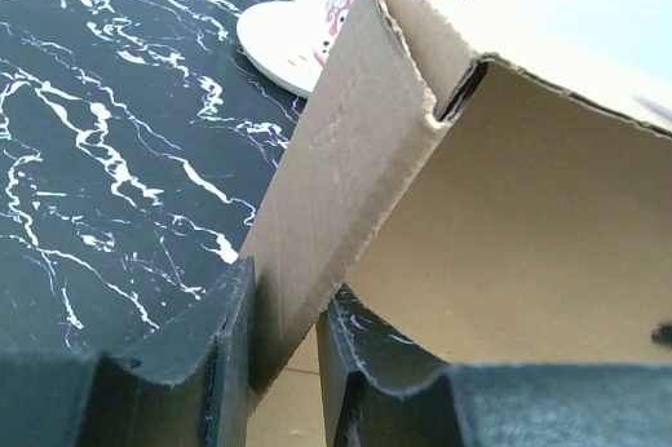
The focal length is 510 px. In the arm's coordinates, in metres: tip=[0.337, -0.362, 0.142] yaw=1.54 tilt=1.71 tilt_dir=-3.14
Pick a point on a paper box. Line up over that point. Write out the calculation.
Paper box: at (496, 181)
Spot straight below the gripper: (283, 280)
Error right in the image ≈ 0.066 m
Error up in the image ≈ 0.035 m
Image right, in the arm's axes = (cos(yaw), sin(yaw)) = (cos(1.54), sin(1.54)) = (0.031, 1.000)
Image up, in the arm's axes = (-sin(yaw), cos(yaw)) = (-1.000, 0.031)
Move = error right × image right + error up × image up = 0.066 × (0.031, 1.000) + 0.035 × (-1.000, 0.031) = (-0.033, 0.067) m
Target = tip + move = (0.337, -0.362) + (-0.033, 0.067) = (0.304, -0.295) m
Distance to move = √((-0.033)² + 0.067²) = 0.075 m
Already lined up (within 0.02 m)? 0.075 ≥ 0.02, so no
